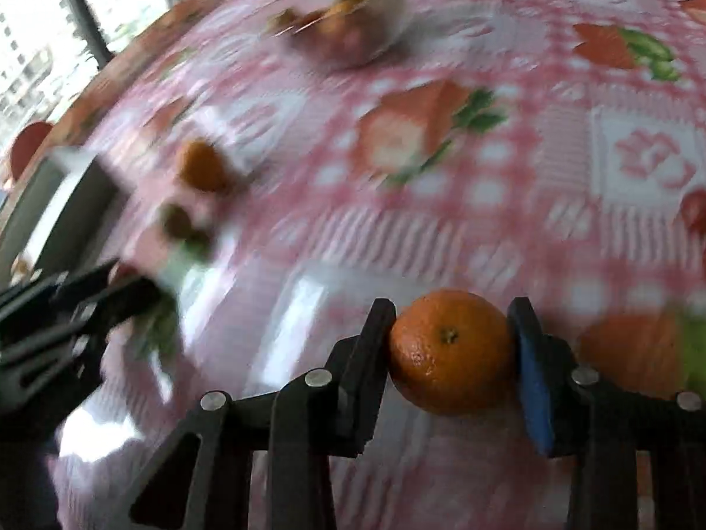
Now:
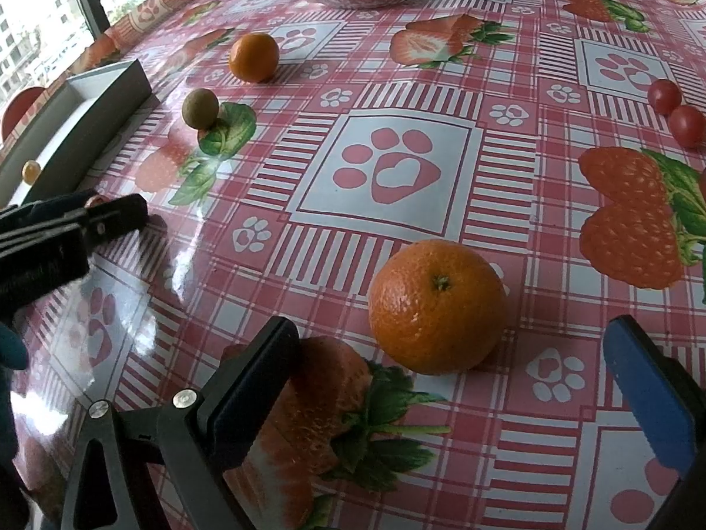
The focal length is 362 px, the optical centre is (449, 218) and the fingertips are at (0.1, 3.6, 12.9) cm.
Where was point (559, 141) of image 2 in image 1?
[555, 313]
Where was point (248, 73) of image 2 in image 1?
[198, 190]
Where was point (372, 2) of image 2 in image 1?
[341, 63]
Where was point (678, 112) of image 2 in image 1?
out of view
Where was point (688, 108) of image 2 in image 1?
out of view
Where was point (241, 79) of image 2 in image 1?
[195, 188]
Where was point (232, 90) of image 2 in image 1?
[189, 198]
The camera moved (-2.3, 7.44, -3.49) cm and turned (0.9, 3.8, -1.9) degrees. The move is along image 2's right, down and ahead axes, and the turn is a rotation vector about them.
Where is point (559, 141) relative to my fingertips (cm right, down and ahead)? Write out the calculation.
Same point in image 1: (555, 313)
Lens distortion: small
With the camera's turn undone = (555, 313) rotated by (-0.9, -3.8, 1.9) degrees = (527, 320)
Disparity in y = 320 - 141 = 179 px
Pixels from centre = 320 - 218 = 102 px
Depth = (focal length · move down - pixels from centre · move ahead) / disparity = (362 · 7.44 - 102 · (-3.49)) / 179 = (2693.28 - (-355.98)) / 179 = 3049.26 / 179 = 17.0 cm
Right of the camera ≈ 5.4 cm
Down from the camera ≈ -3.8 cm
From the fingertips = (right, down, depth) - fingertips = (5.4, -3.8, 17.0) - (0.1, 3.6, 12.9) = (5.3, -7.4, 4.1) cm
Would the fingertips close on that exact spot? no
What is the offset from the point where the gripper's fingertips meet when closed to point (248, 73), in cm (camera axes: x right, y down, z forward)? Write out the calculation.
Same point in image 1: (198, 190)
Lens distortion: too large to triangulate
Depth by eye ≈ 18.9 cm
Right of the camera ≈ -12.6 cm
Down from the camera ≈ -9.1 cm
From the fingertips = (right, down, depth) - fingertips = (-12.6, -9.1, 18.9) - (0.1, 3.6, 12.9) = (-12.7, -12.7, 6.0) cm
Would the fingertips close on that exact spot? no
